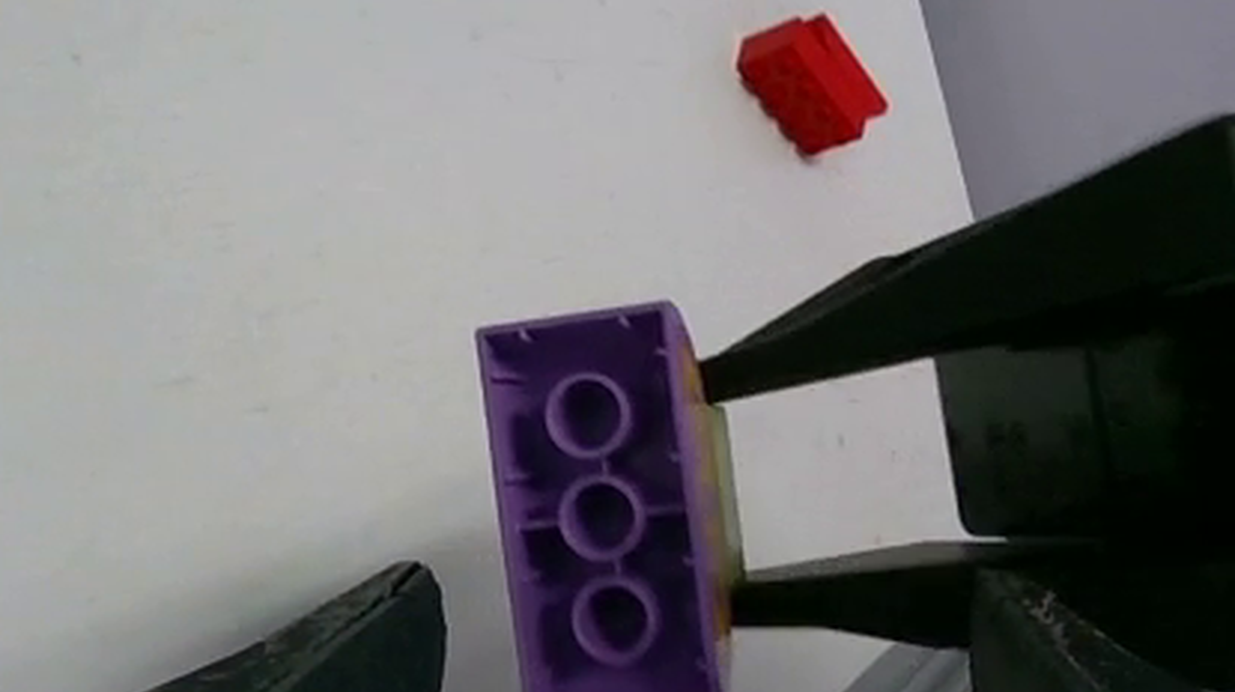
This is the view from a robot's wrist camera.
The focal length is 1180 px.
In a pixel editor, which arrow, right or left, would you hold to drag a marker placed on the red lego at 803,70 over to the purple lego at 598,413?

Left

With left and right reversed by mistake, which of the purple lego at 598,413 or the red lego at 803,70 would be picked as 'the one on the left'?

The red lego

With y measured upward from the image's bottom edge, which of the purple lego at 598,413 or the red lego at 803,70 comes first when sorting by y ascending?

The purple lego

